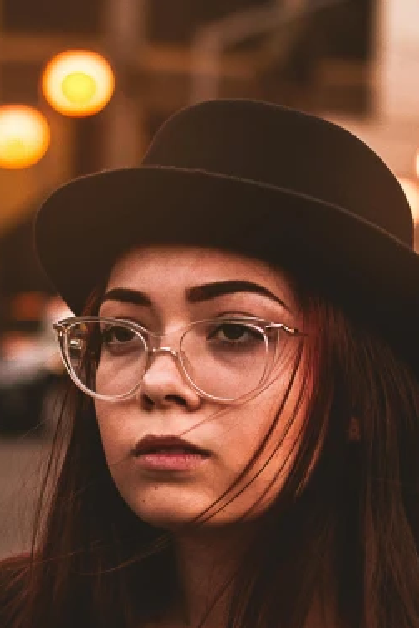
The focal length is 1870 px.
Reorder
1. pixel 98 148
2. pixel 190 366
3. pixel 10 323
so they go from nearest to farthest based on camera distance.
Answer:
pixel 190 366 < pixel 10 323 < pixel 98 148

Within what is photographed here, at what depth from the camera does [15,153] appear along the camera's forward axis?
628 inches

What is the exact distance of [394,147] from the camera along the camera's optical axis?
1839 inches

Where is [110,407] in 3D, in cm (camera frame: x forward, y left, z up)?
(183, 10, -9)

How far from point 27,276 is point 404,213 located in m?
33.4

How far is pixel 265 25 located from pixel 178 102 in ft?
46.3

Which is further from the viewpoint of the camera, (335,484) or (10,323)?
(10,323)

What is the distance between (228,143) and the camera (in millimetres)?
1854

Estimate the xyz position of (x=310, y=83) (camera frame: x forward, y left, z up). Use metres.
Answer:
(40.83, -2.17, 4.95)

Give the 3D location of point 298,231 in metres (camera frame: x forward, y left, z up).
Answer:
(1.80, -0.08, 0.08)

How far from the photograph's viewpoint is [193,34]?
137ft

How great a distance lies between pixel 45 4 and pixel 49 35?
0.65 m

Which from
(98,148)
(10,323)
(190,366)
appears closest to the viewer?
(190,366)

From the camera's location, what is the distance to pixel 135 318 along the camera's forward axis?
5.97 ft

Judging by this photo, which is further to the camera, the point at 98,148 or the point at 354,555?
the point at 98,148

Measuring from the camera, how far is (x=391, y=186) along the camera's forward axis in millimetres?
1895

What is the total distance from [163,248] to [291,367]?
0.56ft

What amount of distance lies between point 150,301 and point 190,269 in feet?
0.16

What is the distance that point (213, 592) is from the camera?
1.91 m

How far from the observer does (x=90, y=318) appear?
73.8 inches

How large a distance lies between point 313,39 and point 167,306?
40475mm

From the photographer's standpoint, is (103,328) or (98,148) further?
(98,148)

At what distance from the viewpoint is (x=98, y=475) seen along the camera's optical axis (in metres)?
2.03
